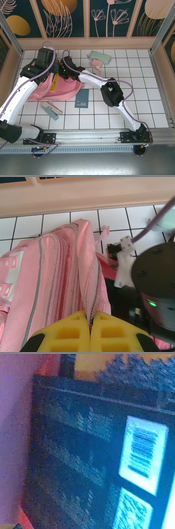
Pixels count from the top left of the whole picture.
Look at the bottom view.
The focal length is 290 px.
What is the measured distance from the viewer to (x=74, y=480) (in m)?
0.197

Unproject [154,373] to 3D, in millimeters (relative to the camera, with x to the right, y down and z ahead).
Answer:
(34, -34, 143)

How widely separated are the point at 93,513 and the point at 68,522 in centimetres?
3.2

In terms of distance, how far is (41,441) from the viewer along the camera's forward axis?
0.244m

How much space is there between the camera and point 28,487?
0.878 feet

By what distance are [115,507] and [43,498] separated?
9.7 centimetres

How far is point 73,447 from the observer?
0.200 metres

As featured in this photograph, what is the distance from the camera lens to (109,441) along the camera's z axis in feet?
0.540

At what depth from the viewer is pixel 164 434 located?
129 millimetres

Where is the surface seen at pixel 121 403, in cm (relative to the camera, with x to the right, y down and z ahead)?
(1.8, -2.0, 15.5)

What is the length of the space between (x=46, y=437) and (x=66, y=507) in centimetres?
6.1

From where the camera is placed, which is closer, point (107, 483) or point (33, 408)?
point (107, 483)

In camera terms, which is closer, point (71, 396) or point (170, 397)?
point (170, 397)

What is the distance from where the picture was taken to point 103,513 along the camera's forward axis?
169 millimetres

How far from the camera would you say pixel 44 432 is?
0.788 ft

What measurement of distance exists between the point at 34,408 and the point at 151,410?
0.142 m

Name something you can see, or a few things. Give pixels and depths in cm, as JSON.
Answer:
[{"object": "dark barcoded book", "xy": [93, 472], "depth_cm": 17.9}]

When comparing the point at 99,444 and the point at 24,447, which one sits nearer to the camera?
the point at 99,444
